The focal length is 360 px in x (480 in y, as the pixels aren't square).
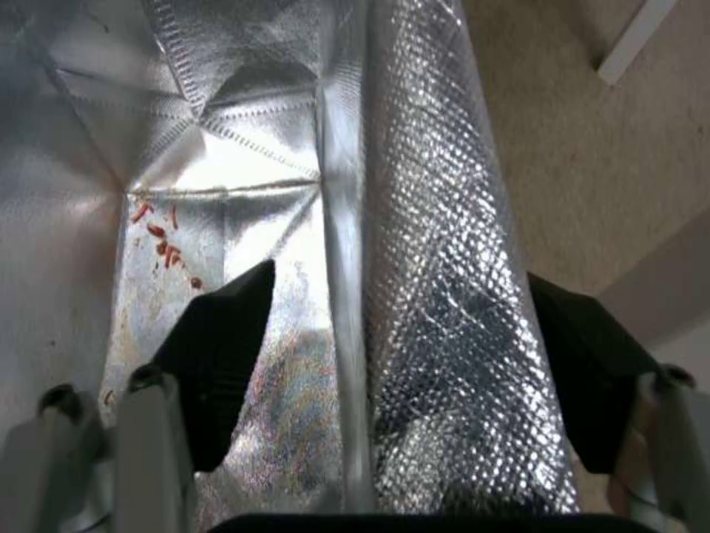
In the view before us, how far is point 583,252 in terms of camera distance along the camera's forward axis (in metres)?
0.387

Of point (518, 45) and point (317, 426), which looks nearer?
point (317, 426)

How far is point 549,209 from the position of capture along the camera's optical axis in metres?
0.405

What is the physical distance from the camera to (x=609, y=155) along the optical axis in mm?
459

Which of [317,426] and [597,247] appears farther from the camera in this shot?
[597,247]

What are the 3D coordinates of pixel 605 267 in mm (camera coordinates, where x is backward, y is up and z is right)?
(-385, 2, 268)

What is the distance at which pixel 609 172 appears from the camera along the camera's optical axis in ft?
1.464

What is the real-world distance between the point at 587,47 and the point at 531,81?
0.146 m

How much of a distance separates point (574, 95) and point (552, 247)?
222 millimetres

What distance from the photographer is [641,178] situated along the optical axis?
452 mm

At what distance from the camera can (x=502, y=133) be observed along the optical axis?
44.3 cm

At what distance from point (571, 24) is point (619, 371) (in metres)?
0.648

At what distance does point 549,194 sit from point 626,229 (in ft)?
0.306

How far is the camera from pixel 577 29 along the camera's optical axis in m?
0.571

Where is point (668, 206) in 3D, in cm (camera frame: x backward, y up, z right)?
(-43.9, 5.9, 38.5)

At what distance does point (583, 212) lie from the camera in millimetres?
411

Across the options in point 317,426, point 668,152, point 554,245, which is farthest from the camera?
point 668,152

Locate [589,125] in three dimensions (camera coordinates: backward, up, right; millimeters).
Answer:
(-477, 145, 312)

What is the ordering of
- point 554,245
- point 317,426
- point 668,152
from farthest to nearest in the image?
point 668,152 > point 554,245 > point 317,426

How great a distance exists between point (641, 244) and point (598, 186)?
0.069m

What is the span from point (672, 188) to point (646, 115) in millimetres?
101

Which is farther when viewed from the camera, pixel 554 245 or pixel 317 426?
pixel 554 245

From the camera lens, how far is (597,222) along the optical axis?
40.9 centimetres
